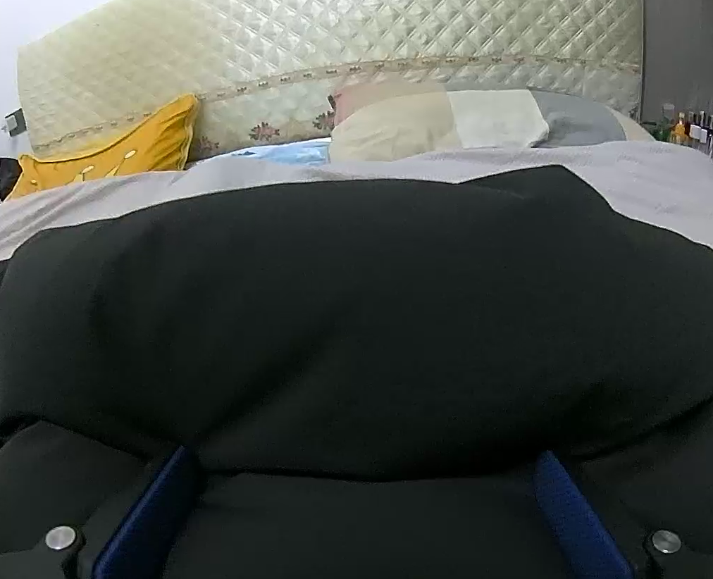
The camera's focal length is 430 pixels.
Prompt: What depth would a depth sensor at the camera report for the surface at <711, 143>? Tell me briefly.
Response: Around 0.866 m.

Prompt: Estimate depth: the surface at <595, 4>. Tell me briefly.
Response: Its depth is about 0.764 m.

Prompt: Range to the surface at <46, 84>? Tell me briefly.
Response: I'd say 0.929 m.

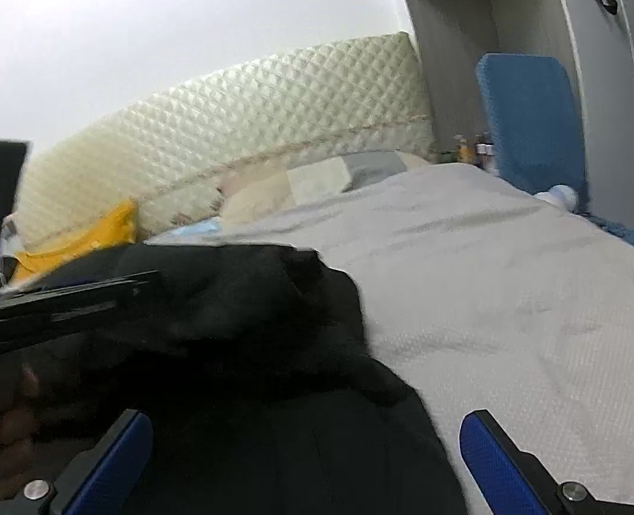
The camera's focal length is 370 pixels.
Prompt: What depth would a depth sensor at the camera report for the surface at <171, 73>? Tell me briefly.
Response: Around 1.186 m.

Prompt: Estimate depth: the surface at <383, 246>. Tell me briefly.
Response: Its depth is about 0.611 m.

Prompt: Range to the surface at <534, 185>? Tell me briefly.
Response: I'd say 0.909 m.

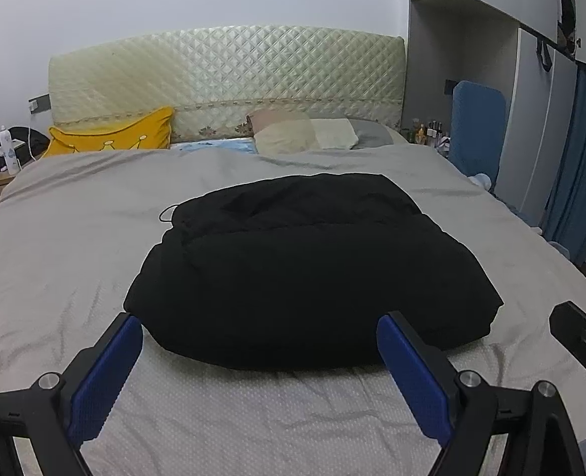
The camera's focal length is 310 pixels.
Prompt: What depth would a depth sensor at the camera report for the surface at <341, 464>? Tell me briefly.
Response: Around 0.283 m.

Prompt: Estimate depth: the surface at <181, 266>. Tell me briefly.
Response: Its depth is about 0.355 m.

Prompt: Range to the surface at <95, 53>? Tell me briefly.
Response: I'd say 0.990 m.

